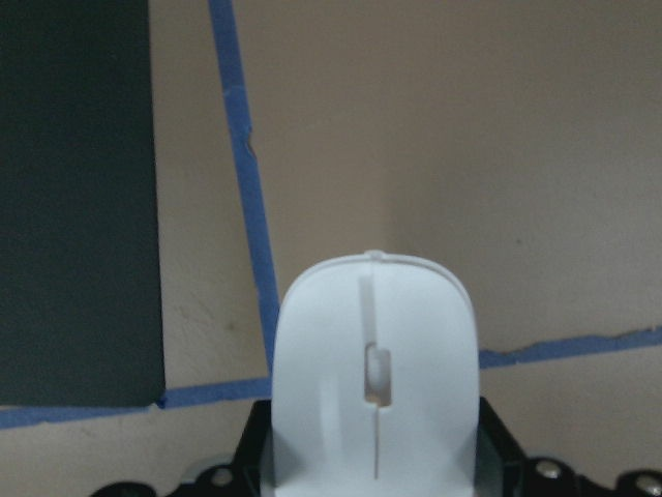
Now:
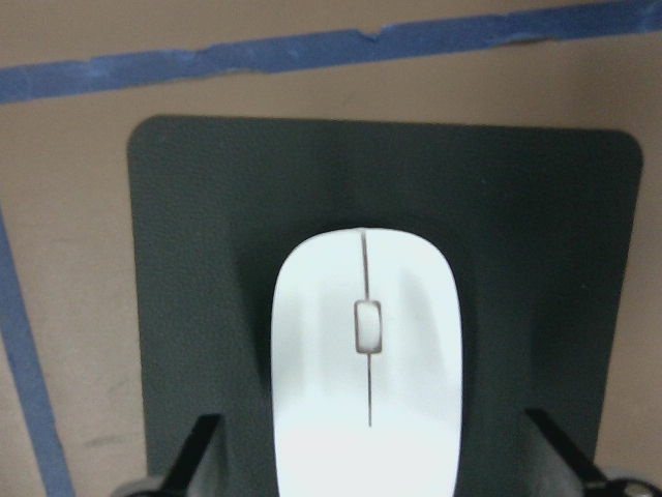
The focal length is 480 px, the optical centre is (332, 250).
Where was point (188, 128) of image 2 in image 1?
out of view
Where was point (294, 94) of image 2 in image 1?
out of view
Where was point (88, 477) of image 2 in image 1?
out of view
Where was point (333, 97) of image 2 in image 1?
out of view
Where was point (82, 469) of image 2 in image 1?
out of view
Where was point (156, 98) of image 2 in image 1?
out of view
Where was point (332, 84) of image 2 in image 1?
out of view
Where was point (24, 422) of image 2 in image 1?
out of view
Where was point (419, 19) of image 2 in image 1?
out of view
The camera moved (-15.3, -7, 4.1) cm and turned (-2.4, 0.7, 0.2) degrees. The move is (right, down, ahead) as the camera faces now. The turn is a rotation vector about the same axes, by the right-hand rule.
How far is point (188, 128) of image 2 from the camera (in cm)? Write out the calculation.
In image 1: out of view, so can't triangulate
Estimated depth ≈ 14.6 cm
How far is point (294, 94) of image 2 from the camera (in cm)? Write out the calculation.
In image 1: out of view, so can't triangulate
Estimated depth ≈ 14.6 cm
